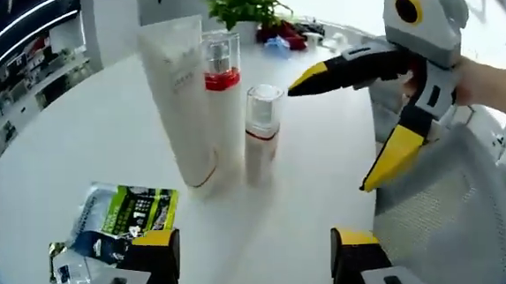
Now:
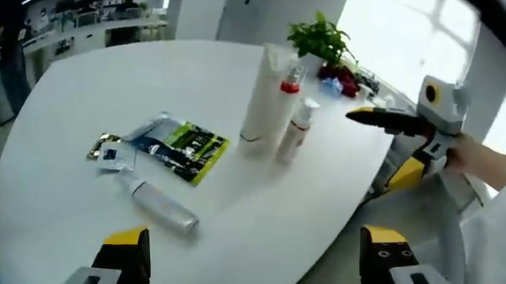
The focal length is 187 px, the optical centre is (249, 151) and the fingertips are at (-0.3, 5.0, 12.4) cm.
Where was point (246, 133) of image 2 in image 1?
[190, 178]
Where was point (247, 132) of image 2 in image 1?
[190, 177]
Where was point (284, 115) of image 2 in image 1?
[232, 121]
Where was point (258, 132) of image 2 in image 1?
[206, 168]
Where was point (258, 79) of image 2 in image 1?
[156, 97]
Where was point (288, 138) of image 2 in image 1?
[253, 156]
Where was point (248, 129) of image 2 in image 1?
[188, 172]
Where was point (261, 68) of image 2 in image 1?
[151, 75]
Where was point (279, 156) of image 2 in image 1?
[251, 180]
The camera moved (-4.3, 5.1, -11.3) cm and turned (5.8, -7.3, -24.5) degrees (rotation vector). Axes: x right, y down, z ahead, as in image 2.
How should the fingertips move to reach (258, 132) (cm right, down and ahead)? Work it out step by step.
Same point in image 1: (206, 168)
Lens distortion: small
Corrected for the turn = (206, 168) rotated by (-5.8, 7.3, 24.5) degrees = (222, 172)
Shift in y = 172 - 132 = 40 px
Pixels from centre = 172 - 151 = 21 px
Depth = (focal length * move down - pixels from centre * move ahead) / shift = (187 * 5.1 - 21 * (-11.3)) / 40 = (953.7 - (-237.3)) / 40 = 1191 / 40 = 29.8 cm
Right of the camera = (x - centre x) * depth / focal length = (258 - 249) * 29.8 / 187 = 1.4 cm
Down from the camera = (y - centre y) * depth / focal length = (132 - 151) * 29.8 / 187 = -3.0 cm
Offset = (right, down, depth) - fingertips = (1.4, -3.0, 29.8) - (-0.3, 5.0, 12.4) = (1.7, -8.0, 17.4) cm
Is that point where the fingertips would close? no
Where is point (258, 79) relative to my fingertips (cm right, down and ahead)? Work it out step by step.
Same point in image 1: (156, 97)
Lens distortion: too large to triangulate
Depth: about 23.7 cm
Right of the camera: about 1.2 cm
Down from the camera: about -9.5 cm
Offset = (right, down, depth) - fingertips = (1.2, -9.5, 23.7) - (-0.3, 5.0, 12.4) = (1.5, -14.5, 11.3) cm
Is that point where the fingertips would close? no
